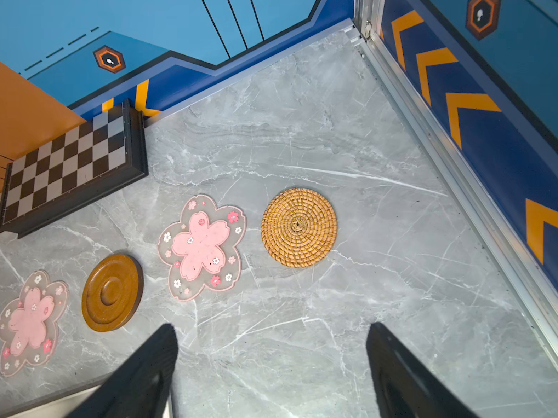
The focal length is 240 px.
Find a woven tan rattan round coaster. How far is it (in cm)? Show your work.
Position in the image: (299, 218)
Opposite edges: (289, 266), (308, 190)
Size in the image = √((308 − 289)² + (266 − 190)²) = 78 px
Actual size ≈ 10.5 cm
Distance = focal length × actual size / size in the image = 240 × 10.5 / 78 = 32.3 cm
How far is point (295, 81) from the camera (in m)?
0.427
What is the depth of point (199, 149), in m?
0.437
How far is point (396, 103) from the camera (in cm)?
36.4
